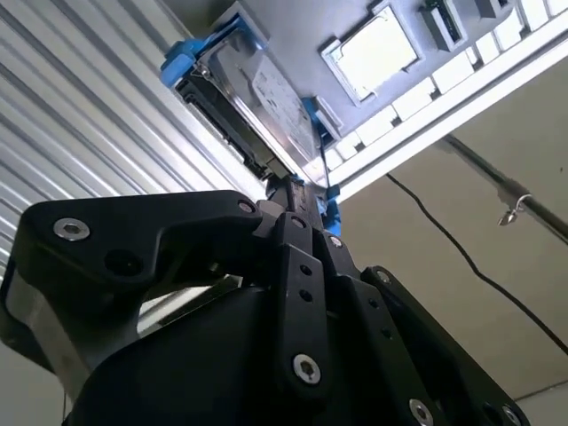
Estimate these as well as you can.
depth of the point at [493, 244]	1449 millimeters
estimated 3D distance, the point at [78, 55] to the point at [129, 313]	294 millimeters
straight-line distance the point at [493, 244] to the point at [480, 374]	1594 millimeters
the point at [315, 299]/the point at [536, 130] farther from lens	the point at [536, 130]
